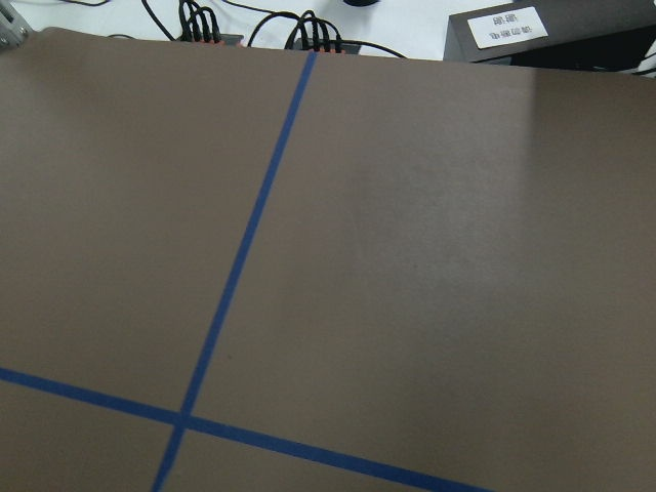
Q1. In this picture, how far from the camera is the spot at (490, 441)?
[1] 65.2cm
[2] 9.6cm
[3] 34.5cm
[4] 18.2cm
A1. 3

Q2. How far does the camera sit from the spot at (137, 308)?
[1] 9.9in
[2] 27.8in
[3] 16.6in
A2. 3

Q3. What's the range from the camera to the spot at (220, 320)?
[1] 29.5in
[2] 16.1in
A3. 2

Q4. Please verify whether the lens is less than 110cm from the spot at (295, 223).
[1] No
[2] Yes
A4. 2

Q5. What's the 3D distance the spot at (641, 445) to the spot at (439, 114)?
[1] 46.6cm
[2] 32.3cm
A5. 2

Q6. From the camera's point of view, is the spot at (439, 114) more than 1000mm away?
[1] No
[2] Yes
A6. 1

